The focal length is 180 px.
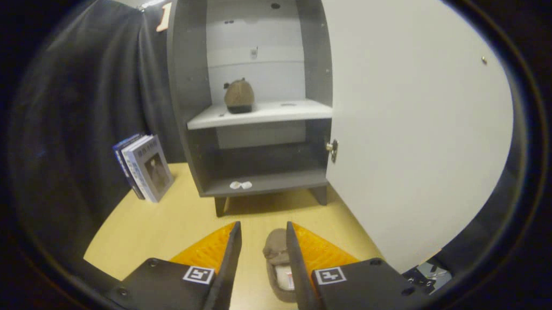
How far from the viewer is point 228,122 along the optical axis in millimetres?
355

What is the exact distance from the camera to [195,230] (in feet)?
1.403

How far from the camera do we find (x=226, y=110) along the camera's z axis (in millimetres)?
427

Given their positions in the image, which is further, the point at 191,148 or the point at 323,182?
the point at 323,182

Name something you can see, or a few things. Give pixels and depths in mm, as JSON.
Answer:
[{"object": "dark grey shoe cabinet", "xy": [185, 62], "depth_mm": 312}]

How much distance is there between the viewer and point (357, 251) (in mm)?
355

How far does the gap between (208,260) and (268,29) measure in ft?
2.169

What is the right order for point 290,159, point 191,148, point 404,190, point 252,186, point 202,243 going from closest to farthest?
point 202,243, point 404,190, point 191,148, point 252,186, point 290,159

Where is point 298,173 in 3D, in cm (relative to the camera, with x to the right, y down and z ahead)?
(6.4, 6.1, 50.7)

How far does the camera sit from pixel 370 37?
0.187m

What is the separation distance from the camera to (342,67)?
0.298 meters

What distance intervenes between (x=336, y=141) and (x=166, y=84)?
85.9cm

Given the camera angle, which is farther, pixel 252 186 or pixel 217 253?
pixel 252 186

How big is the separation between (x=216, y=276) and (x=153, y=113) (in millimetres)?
987

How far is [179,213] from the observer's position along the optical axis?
1.603 ft

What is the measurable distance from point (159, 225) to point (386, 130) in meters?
0.642

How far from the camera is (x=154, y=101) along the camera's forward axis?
2.405 ft

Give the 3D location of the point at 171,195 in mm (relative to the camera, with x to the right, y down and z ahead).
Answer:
(-394, 178, 568)
